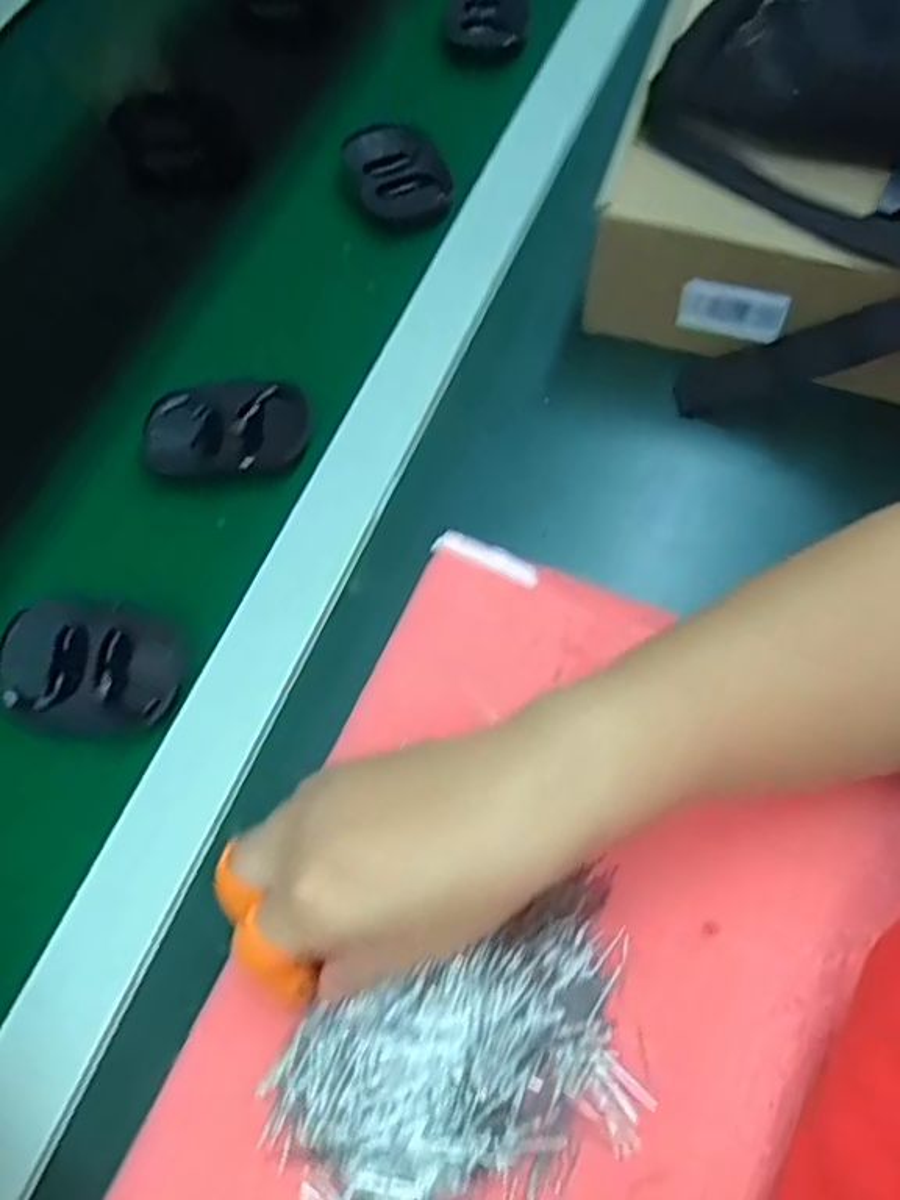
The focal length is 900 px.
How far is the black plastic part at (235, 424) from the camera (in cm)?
47.6
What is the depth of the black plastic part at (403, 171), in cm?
56.0
